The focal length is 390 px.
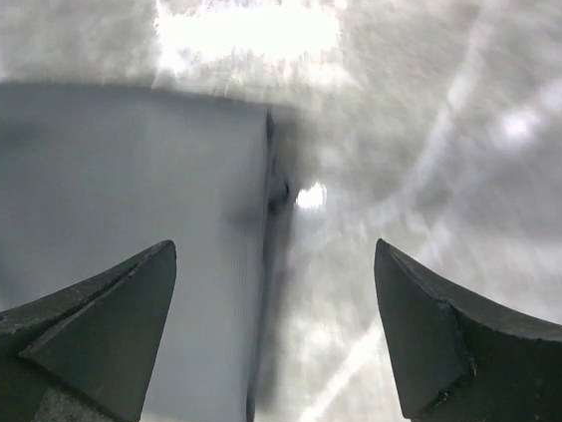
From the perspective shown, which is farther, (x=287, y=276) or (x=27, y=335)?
(x=287, y=276)

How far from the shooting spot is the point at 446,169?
0.535ft

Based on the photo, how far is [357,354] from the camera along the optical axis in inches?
8.45

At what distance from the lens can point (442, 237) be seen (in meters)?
0.175

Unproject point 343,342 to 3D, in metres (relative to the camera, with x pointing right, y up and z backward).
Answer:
(0.034, -0.072, -0.214)

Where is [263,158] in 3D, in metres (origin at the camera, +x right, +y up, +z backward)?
(-0.008, 0.023, -0.170)

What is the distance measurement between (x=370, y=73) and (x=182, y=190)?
0.324ft

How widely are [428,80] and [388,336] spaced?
0.098 metres

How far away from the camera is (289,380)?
0.778ft

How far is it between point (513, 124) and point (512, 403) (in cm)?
12.3

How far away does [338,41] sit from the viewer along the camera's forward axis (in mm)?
156

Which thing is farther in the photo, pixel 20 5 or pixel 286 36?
pixel 20 5

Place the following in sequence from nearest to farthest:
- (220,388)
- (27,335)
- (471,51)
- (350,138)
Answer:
1. (27,335)
2. (471,51)
3. (350,138)
4. (220,388)

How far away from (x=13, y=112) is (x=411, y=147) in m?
0.189

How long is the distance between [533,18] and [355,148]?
0.258ft

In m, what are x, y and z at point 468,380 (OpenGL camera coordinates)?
(0.034, -0.031, -0.070)

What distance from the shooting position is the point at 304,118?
0.173 meters

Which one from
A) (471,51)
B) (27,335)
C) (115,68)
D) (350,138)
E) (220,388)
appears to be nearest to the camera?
(27,335)

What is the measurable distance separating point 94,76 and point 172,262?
0.114 metres

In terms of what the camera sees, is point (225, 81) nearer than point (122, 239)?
Yes

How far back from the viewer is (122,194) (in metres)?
0.194

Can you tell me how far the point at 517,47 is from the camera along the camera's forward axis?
13.9 centimetres

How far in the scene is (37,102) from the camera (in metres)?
0.189
